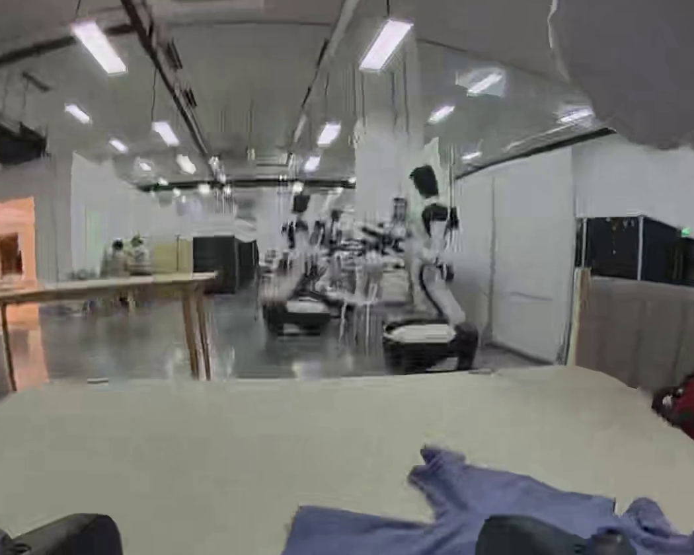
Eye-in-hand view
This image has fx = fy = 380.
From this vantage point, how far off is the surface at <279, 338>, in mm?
3920 mm
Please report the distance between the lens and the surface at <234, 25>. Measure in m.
5.640 m
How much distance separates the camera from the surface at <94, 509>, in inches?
16.1 in
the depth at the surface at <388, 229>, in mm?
2557 mm
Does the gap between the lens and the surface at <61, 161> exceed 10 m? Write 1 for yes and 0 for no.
0
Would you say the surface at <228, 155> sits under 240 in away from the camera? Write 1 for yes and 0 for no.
0
